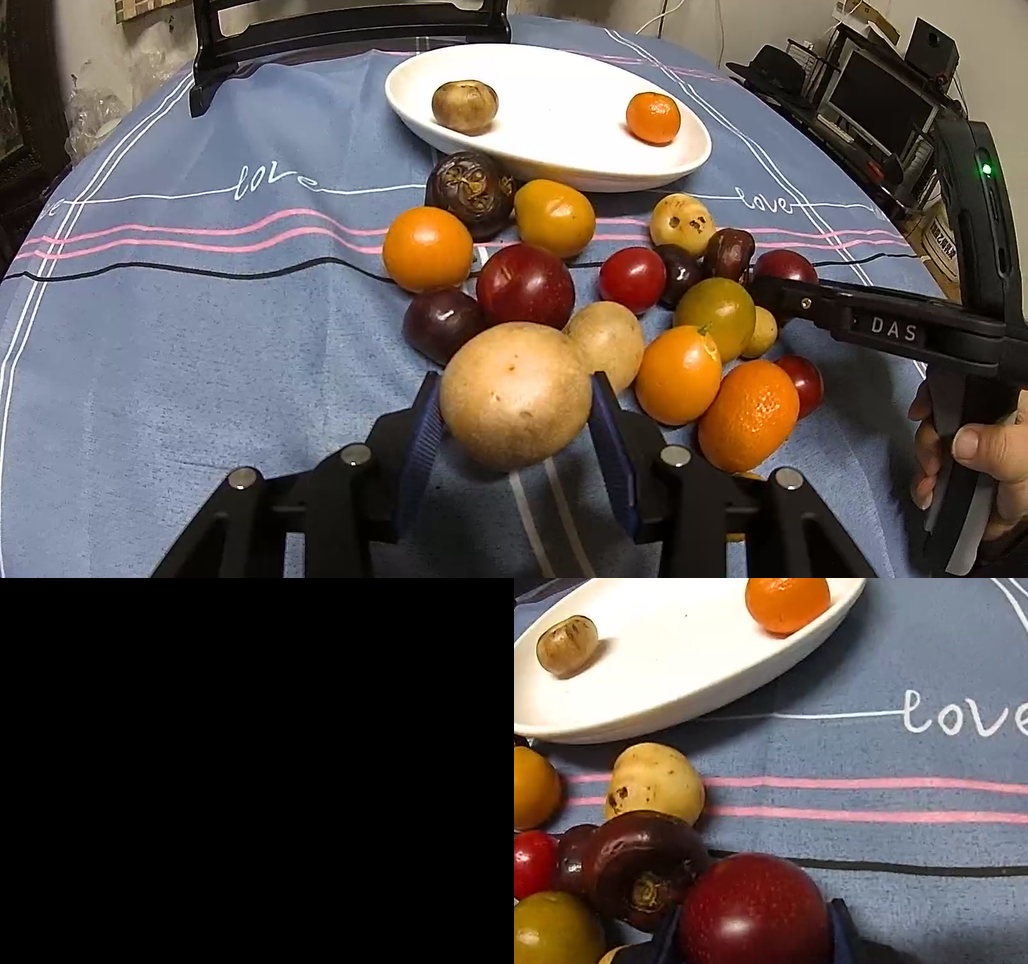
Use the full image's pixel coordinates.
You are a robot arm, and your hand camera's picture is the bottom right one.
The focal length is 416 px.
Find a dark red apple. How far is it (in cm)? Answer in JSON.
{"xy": [754, 924], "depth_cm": 9.6}
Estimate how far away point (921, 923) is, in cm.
11.5
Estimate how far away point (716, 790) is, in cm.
16.9
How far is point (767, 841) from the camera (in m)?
0.15
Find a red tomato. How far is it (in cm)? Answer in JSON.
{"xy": [527, 864], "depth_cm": 14.2}
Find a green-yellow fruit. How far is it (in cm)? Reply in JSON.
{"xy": [551, 947], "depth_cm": 10.9}
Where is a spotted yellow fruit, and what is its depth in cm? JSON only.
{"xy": [654, 784], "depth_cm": 14.0}
